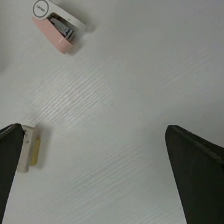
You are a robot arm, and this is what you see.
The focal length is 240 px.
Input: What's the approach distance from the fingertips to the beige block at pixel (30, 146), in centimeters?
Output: 5.7
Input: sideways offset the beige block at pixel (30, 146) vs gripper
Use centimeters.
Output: left: 7.2
